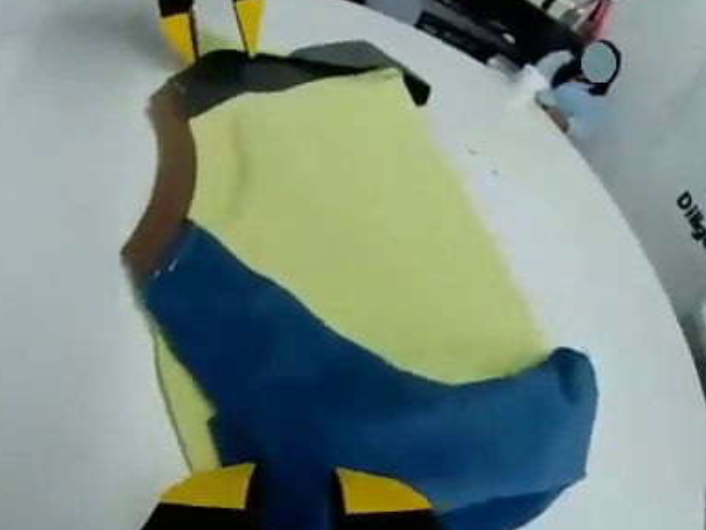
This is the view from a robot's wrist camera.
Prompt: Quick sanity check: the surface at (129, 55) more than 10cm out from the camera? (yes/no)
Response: yes

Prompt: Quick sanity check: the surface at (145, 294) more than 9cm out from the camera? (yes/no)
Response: yes

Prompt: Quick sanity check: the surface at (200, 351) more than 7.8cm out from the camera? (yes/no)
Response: yes

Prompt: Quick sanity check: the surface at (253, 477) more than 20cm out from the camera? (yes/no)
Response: no

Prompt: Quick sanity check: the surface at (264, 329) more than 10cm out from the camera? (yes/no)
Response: yes

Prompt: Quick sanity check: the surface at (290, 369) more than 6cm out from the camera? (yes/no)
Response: yes

